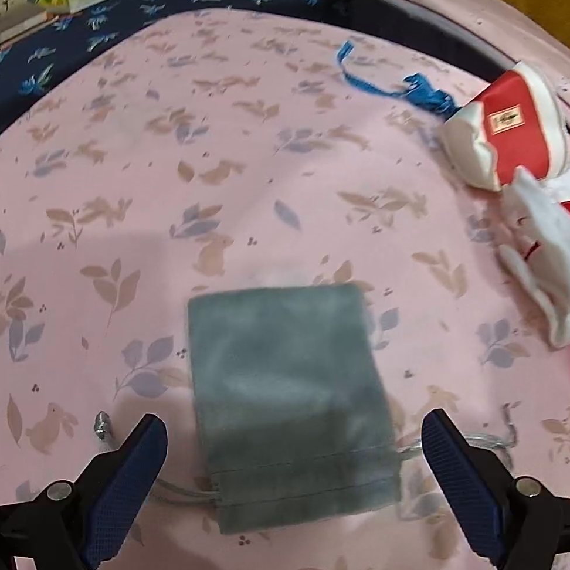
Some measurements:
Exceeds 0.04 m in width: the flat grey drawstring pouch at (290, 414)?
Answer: Yes
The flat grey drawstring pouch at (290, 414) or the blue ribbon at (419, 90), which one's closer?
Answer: flat grey drawstring pouch
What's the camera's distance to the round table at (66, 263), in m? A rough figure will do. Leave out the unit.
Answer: 0.15
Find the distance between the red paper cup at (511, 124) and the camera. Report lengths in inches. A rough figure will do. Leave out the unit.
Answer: 7
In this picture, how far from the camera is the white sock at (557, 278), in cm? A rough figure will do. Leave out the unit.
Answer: 14
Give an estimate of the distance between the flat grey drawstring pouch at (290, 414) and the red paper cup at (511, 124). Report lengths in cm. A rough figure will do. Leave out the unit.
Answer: 22
